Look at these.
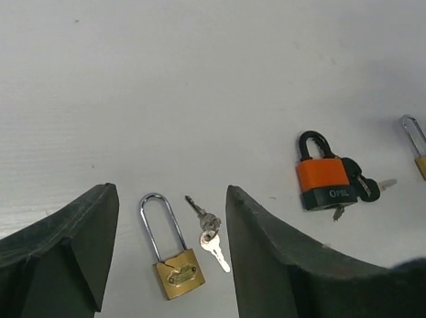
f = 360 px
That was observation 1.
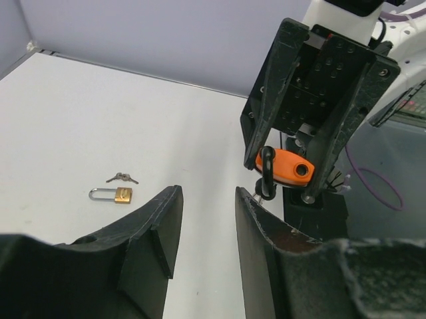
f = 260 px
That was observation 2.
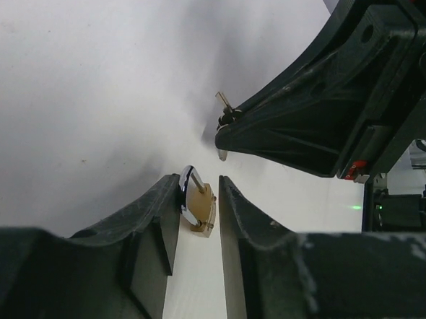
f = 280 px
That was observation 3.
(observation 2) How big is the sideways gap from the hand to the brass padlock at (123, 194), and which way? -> left 165 millimetres
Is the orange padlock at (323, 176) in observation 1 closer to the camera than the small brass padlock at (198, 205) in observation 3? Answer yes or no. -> no
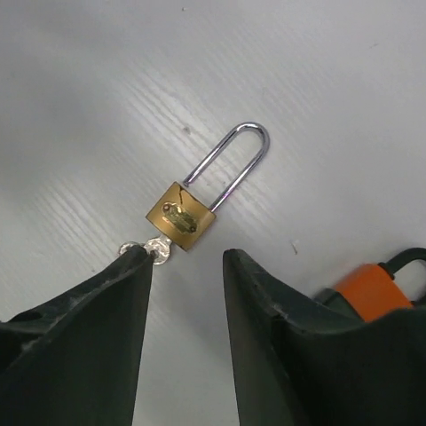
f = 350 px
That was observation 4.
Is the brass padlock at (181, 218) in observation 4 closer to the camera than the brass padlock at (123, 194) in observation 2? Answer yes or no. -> yes
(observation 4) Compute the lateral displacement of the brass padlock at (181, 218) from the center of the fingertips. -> left 3 millimetres
